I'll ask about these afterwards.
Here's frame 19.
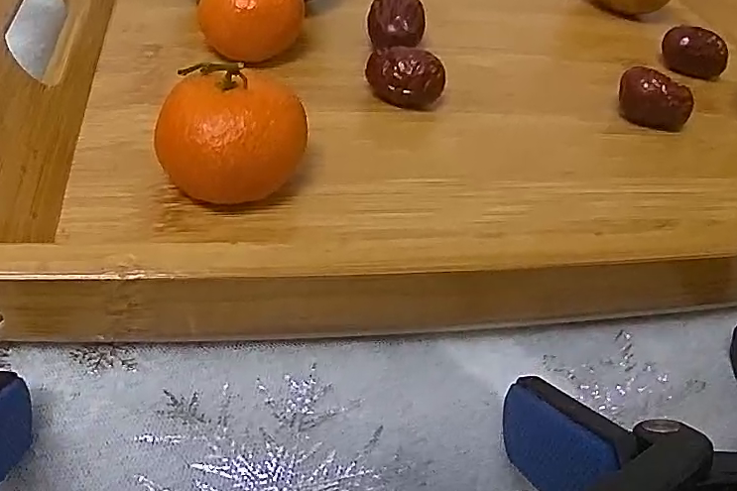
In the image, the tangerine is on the left.
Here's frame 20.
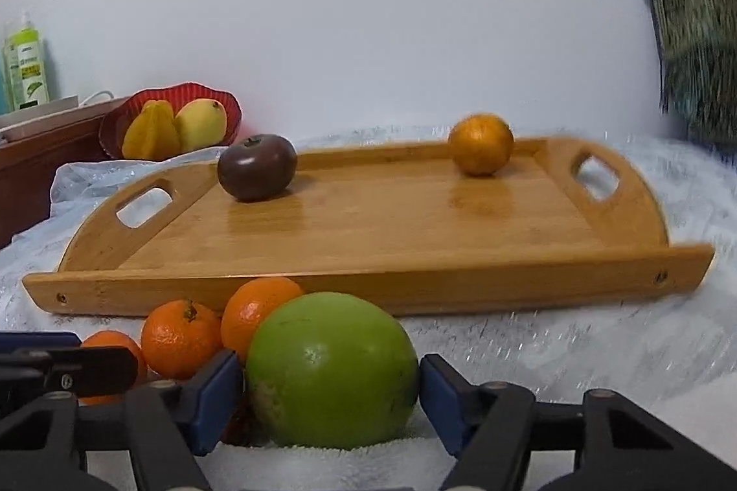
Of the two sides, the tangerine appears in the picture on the left.
